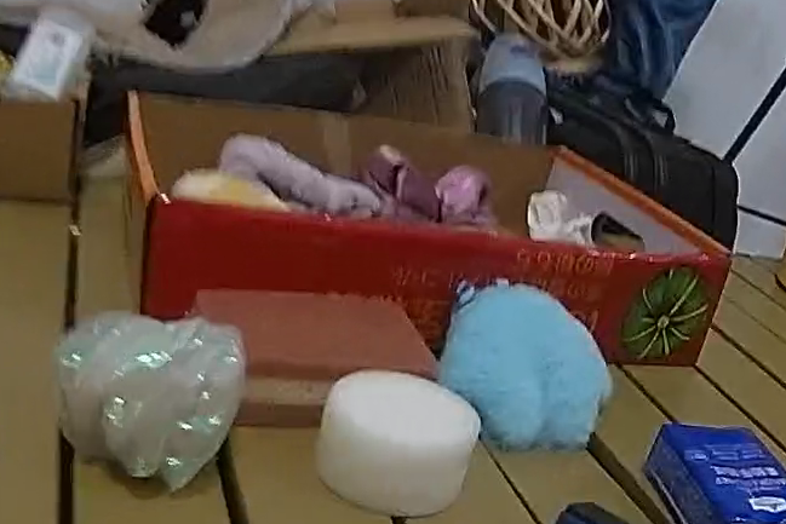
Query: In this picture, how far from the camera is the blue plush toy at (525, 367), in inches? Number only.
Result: 15.7
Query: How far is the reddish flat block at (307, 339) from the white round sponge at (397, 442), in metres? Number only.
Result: 0.078
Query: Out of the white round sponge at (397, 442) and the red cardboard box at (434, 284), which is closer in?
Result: white round sponge
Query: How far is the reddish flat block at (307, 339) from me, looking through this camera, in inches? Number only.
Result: 15.0
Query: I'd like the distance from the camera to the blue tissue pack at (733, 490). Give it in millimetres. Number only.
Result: 321
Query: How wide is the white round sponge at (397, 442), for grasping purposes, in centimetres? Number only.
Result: 5.8
